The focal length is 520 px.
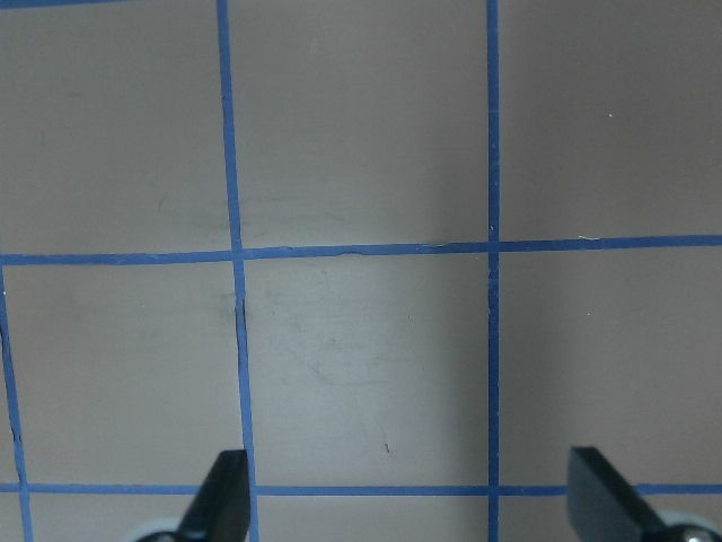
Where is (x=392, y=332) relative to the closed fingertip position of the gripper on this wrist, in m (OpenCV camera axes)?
(0.013, 0.001, 0.338)

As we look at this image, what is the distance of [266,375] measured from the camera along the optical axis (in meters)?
0.51

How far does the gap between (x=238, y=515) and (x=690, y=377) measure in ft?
1.61

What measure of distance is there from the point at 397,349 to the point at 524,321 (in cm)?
12.2

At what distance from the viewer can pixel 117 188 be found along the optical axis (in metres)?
0.50

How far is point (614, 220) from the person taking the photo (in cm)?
47.5

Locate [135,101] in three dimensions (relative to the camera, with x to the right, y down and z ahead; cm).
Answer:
(-21.4, -15.8, 48.6)

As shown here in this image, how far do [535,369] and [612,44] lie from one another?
300 millimetres

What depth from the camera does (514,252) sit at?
0.48 metres

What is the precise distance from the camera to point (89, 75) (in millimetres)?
485

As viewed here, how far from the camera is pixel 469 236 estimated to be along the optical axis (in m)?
0.48

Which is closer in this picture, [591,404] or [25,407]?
[591,404]

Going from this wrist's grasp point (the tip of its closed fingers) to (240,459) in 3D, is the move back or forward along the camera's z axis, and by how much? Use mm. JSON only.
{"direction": "back", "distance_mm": 20}

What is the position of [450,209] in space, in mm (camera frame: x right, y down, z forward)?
(78, -56, 482)

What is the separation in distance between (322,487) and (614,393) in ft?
0.98

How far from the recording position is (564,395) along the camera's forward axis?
49.7cm

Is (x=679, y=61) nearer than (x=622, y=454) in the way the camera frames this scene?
Yes

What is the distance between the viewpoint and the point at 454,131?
0.47 m

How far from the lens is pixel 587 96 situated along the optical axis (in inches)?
18.25

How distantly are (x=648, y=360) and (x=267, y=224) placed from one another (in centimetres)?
38.0

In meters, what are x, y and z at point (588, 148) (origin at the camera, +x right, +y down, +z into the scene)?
(0.200, -0.109, 0.469)

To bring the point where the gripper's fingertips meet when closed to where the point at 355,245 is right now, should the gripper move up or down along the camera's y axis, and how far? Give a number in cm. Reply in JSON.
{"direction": "up", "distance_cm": 8.2}

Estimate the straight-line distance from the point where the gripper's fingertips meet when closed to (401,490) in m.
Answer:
0.39

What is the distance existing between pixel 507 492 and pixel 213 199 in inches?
15.82
